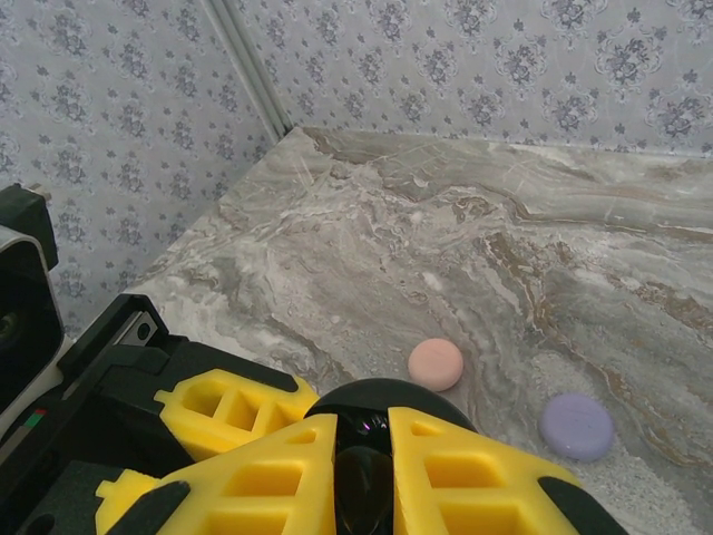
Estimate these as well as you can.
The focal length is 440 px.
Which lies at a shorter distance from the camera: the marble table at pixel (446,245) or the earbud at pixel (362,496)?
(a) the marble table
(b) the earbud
b
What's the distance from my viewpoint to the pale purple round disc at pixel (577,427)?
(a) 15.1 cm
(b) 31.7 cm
b
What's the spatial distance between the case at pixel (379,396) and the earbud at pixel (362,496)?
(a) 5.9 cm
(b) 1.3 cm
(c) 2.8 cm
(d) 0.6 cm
c
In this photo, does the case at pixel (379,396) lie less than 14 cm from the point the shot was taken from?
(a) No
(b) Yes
b
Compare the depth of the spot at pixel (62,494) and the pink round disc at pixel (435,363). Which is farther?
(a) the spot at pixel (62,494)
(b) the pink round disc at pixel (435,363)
b
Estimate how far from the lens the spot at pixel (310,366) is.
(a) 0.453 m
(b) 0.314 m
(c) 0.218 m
a
